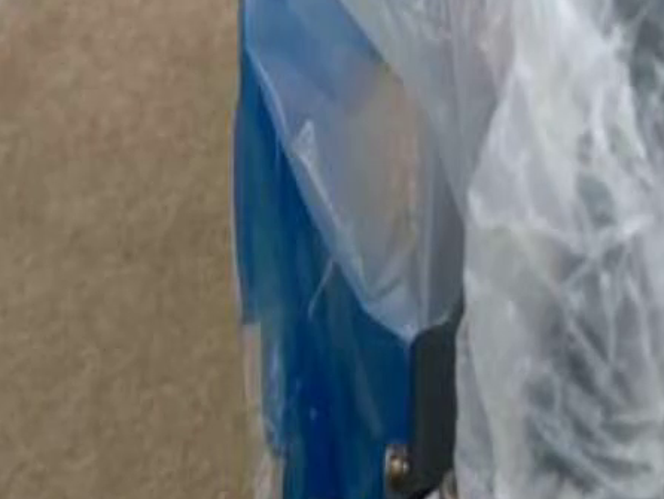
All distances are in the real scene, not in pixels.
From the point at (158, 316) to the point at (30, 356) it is 6.8 cm.
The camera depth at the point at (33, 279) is 43.2 cm.
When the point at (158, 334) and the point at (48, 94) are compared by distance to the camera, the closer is the point at (158, 334).
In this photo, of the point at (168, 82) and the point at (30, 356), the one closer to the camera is the point at (30, 356).
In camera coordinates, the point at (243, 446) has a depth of 39.0 cm.
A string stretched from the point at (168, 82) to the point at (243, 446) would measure 19.2 cm.
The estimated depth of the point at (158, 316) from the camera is 42.1 cm.
